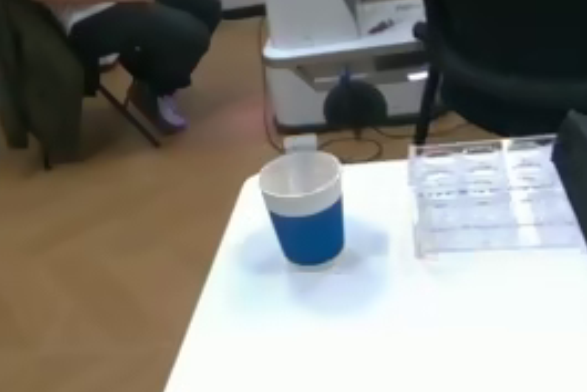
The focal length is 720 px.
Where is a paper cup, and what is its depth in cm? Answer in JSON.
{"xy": [302, 178], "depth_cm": 66.7}
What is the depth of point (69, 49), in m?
2.45
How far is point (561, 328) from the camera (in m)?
0.54
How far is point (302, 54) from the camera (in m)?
2.31
